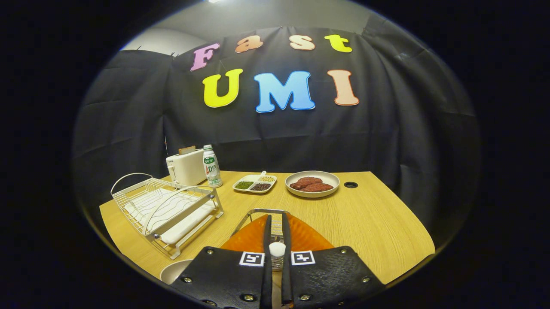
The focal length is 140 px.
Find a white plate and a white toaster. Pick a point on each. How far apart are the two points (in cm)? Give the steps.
White plate: at (329, 178), depth ≈ 54.8 cm
White toaster: at (186, 170), depth ≈ 48.4 cm
Gap in the image plane ≈ 58.6 cm
Depth gap = 54.8 - 48.4 = 6.4 cm
Straight-line distance = sqrt(gap in the image plane^2 + depth gap^2) = sqrt(58.6^2 + 6.4^2) = 58.9 cm
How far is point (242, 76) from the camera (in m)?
0.720
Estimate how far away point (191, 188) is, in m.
0.353
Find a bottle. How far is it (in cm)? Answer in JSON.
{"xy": [209, 157], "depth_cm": 50.5}
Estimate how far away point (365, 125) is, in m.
0.725
